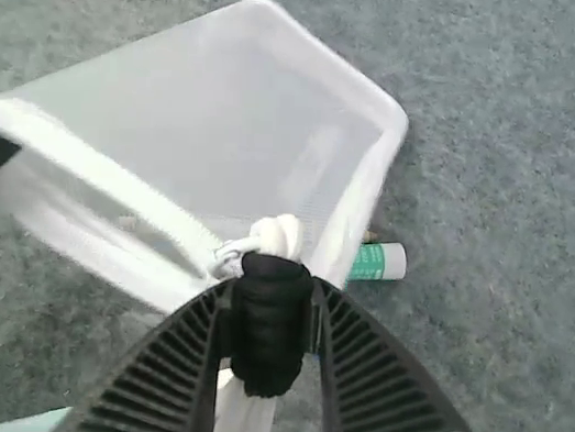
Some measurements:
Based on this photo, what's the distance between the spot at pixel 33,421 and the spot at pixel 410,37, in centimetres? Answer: 32.4 centimetres
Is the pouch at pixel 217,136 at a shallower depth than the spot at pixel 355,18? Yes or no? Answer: Yes
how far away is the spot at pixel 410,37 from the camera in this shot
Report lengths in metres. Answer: 0.346 metres
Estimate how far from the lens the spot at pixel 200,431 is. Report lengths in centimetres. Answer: 9.1 centimetres
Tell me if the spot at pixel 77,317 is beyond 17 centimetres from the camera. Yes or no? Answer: Yes
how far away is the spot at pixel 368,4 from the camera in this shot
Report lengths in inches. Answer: 14.0 inches
